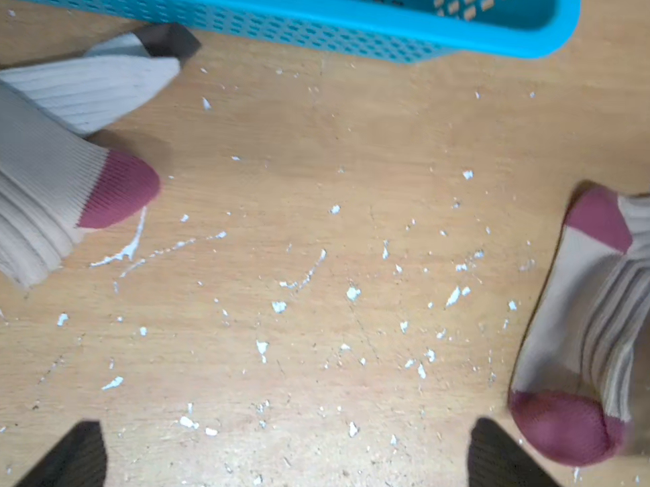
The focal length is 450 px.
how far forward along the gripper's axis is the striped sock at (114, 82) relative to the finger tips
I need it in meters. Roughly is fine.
0.20
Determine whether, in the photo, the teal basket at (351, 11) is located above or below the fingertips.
above
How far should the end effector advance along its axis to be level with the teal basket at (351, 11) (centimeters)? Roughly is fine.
15
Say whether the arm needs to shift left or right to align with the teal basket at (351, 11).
right
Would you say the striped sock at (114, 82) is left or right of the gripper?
left
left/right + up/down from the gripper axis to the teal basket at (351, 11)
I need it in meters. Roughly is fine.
0.04 right, then 0.06 up
